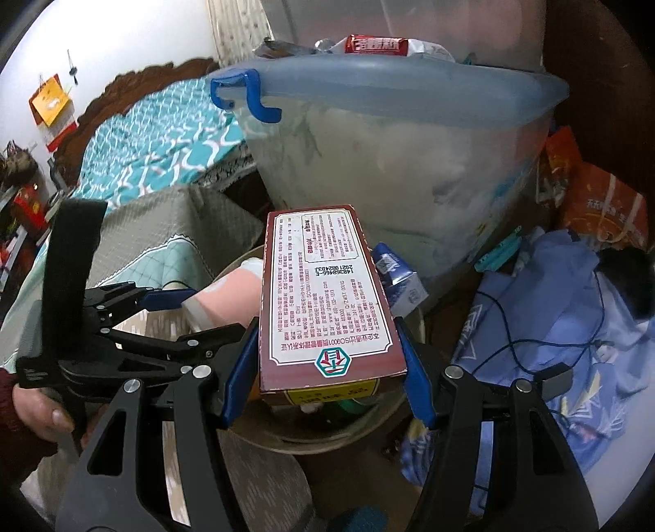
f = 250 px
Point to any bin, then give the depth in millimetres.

(300, 442), 169mm

